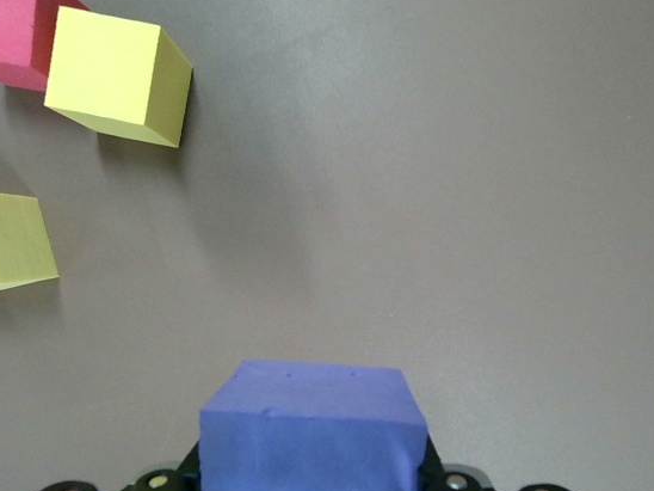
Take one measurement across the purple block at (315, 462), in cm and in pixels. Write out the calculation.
Actual size ≈ 5.8 cm
Edge pixels: (201, 462), (420, 462)
Size in pixels = 420 − 201 = 219 px
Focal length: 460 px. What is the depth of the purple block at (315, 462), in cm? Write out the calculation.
Depth = focal length × actual size ÷ size in pixels = 460 × 5.8 ÷ 219 = 12.2 cm
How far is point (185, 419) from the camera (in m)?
0.358
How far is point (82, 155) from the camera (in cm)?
34.1
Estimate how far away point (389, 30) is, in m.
0.336
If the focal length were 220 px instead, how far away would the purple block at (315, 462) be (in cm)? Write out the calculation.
Depth = focal length × actual size ÷ size in pixels = 220 × 5.8 ÷ 219 = 5.8 cm
